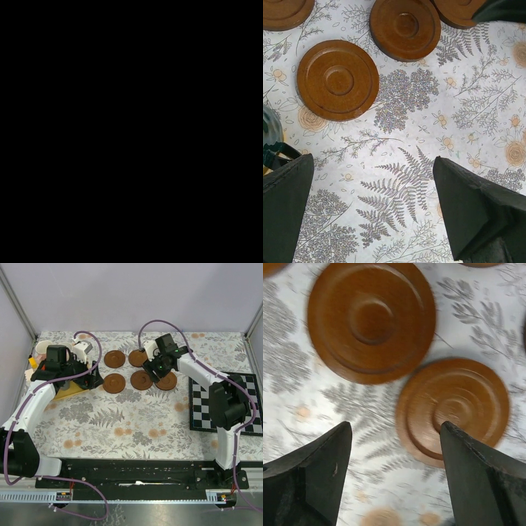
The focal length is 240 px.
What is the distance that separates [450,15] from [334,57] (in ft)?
0.631

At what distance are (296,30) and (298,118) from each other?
0.390ft

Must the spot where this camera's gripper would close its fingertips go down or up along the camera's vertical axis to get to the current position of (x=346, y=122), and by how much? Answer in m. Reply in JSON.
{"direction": "up", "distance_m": 0.033}

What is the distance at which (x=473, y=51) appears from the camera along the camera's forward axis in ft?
1.286

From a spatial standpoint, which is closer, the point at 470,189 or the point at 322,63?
the point at 470,189

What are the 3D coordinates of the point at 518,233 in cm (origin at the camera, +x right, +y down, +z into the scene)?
(3.3, 2.7, 6.4)

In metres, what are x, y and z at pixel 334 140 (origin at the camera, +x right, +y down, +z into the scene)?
(-0.081, 0.012, 0.313)

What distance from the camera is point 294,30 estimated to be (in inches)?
12.07

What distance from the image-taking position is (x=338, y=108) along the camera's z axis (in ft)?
1.017

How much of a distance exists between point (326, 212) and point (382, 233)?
0.270 feet

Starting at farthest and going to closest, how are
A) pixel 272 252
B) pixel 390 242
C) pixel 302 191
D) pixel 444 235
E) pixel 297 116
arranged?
pixel 444 235
pixel 390 242
pixel 297 116
pixel 302 191
pixel 272 252

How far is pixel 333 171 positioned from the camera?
30.9cm

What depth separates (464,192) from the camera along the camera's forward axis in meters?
0.101

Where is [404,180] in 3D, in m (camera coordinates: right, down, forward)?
(0.014, 0.070, 0.339)

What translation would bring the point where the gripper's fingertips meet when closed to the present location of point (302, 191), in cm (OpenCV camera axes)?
(-3.7, 1.3, -2.4)

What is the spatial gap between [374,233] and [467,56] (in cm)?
30.4

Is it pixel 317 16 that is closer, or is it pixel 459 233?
pixel 459 233

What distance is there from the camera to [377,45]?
1.112 feet

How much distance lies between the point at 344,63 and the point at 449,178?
9.67 inches

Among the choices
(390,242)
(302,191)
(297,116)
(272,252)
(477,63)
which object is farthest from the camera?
(477,63)

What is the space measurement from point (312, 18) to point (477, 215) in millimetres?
326

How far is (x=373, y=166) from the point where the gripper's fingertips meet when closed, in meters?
0.181

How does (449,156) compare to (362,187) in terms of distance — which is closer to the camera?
(362,187)

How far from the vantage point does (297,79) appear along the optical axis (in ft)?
0.966

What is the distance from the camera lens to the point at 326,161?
30.7cm

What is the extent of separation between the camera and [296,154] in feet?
0.849

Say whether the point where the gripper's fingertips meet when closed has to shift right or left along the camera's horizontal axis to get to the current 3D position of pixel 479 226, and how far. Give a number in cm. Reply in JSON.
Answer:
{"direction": "right", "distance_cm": 4.4}
